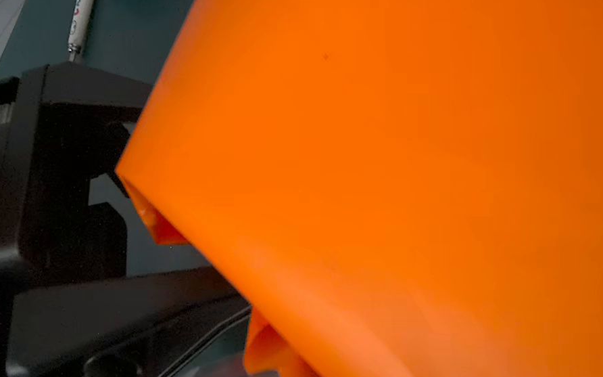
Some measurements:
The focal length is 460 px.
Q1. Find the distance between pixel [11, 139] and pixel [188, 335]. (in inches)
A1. I get 3.2in.

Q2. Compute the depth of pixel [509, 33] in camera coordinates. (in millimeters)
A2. It's roughly 62mm from the lens.

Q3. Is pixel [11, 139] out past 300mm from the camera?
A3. no

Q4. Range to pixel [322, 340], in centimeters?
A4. About 7.5cm.

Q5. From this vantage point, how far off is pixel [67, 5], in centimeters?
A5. Maybe 39.5cm.

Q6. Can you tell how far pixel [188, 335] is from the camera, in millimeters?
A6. 149mm from the camera.

